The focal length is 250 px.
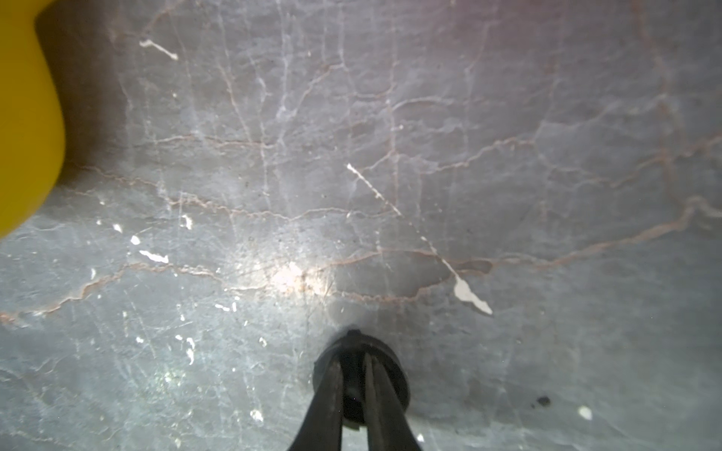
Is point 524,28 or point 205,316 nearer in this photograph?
point 524,28

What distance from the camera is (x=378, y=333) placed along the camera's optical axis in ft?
0.308

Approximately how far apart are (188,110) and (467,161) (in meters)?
0.098

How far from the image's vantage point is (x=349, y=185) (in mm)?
86

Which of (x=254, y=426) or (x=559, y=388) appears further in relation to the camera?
(x=254, y=426)

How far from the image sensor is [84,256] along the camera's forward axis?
11.2cm

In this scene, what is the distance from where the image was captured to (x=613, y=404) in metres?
0.084

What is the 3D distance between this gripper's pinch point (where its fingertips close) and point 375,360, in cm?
1.2

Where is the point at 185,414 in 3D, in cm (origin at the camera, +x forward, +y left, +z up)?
(12.0, 8.0, -8.4)

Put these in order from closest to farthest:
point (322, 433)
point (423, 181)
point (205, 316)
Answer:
1. point (322, 433)
2. point (423, 181)
3. point (205, 316)

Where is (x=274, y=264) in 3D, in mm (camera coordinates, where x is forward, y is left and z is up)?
(97, 30, -14)

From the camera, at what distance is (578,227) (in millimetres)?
76

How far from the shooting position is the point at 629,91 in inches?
2.68

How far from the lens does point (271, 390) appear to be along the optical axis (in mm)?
108

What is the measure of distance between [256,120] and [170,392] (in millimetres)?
123

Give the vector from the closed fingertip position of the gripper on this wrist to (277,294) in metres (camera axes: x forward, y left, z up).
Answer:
(0.004, 0.030, 0.025)

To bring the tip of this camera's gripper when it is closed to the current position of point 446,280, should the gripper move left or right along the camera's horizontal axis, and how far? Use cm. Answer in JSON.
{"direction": "right", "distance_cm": 3.1}

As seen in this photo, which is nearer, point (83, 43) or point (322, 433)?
point (322, 433)

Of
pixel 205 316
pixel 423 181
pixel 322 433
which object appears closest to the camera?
pixel 322 433

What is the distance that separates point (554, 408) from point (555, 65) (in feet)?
0.339

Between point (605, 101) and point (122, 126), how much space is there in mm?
161

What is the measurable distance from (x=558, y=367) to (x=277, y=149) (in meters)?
0.118

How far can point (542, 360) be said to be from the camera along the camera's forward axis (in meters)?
0.086

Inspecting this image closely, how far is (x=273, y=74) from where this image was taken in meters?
0.084

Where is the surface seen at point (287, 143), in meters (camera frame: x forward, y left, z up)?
(0.087, 0.023, 0.026)

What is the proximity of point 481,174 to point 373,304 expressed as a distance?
0.055 meters

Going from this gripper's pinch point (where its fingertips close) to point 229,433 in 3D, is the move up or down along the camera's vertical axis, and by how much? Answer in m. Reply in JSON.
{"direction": "down", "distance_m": 0.040}
